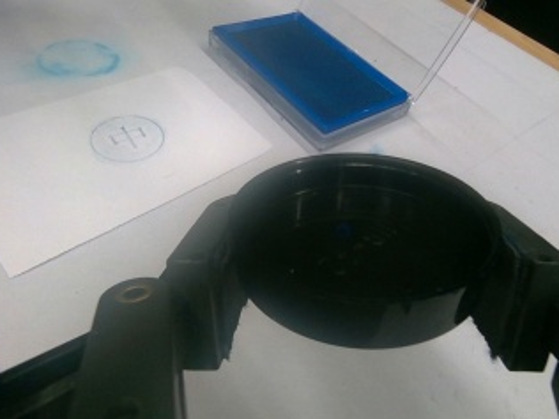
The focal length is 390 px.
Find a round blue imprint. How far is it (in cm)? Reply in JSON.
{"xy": [126, 140], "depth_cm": 21.9}
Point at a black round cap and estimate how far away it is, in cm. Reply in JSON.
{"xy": [361, 248], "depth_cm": 11.3}
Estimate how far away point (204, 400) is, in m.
0.145
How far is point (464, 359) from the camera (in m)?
0.174
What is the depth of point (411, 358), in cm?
17.0
